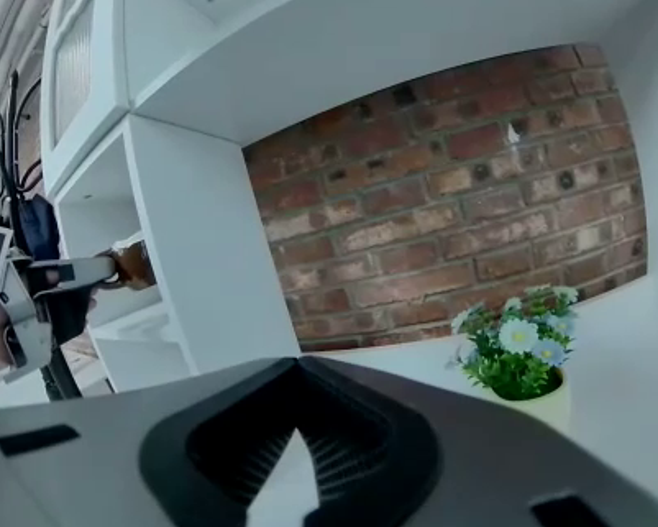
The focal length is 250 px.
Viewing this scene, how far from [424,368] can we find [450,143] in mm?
399

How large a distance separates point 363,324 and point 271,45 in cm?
50.7

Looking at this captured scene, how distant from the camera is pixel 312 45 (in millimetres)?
196

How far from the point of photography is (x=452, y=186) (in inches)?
16.78

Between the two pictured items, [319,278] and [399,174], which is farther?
[319,278]

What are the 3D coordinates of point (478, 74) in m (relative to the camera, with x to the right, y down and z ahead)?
(0.292, -0.342, 0.356)

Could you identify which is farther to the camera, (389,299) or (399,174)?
(389,299)

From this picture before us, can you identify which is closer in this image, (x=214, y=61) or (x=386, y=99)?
(x=214, y=61)

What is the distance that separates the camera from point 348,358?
460 mm

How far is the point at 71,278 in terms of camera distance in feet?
0.608

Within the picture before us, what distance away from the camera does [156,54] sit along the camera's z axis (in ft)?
0.711

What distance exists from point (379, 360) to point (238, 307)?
0.874 ft

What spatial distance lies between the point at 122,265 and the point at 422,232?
49.0 centimetres

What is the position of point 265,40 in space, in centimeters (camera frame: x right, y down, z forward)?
(-5.4, -20.4, 16.9)

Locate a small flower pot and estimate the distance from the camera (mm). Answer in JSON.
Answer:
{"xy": [517, 366], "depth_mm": 242}

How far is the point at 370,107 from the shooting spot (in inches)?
16.50

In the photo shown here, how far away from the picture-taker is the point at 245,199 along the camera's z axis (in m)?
0.389

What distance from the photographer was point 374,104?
0.416 m
